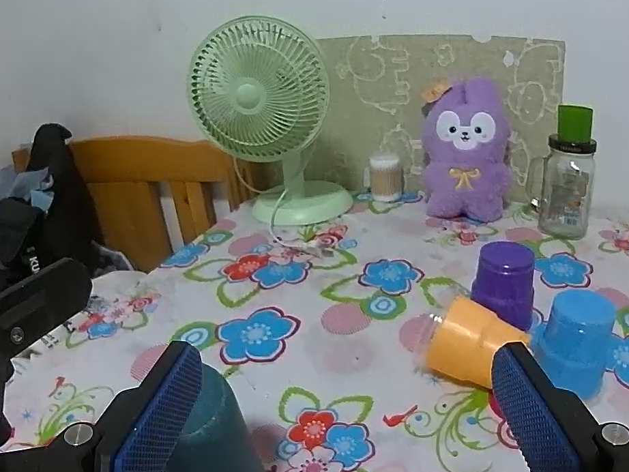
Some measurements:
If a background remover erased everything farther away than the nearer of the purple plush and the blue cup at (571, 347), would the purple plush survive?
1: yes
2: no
2
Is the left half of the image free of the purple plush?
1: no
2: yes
2
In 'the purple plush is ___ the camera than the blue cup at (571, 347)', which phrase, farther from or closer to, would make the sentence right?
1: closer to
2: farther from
2
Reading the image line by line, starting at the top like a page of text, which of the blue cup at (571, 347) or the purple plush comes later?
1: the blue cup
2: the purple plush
1
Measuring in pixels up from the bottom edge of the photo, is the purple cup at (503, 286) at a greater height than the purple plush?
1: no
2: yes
1
